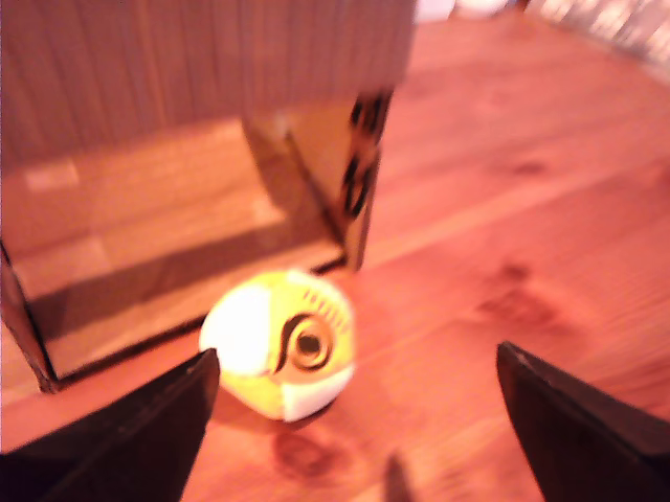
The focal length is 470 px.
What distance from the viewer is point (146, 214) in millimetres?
252

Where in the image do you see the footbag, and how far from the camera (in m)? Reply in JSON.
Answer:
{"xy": [280, 343], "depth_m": 0.176}

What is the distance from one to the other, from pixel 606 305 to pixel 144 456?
9.51 inches

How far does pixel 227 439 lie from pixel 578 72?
18.01 inches

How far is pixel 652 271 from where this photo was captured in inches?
10.78

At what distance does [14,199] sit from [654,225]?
1.251ft

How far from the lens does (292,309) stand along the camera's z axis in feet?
0.608

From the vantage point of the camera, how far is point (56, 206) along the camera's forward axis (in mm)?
255

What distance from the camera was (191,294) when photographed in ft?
0.750

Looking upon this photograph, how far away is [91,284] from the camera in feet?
0.735

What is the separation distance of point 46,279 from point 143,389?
0.511ft

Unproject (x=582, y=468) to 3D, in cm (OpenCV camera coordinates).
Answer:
(4.6, 4.0, 8.9)

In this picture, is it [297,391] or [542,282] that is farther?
[542,282]

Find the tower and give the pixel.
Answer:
(199,157)

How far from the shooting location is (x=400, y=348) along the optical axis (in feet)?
0.737

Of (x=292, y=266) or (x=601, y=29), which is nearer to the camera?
(x=292, y=266)

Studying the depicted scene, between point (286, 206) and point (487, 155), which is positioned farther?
point (487, 155)

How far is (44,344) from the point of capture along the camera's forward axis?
20.1cm

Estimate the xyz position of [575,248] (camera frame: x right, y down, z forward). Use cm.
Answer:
(14.1, -0.4, 28.2)
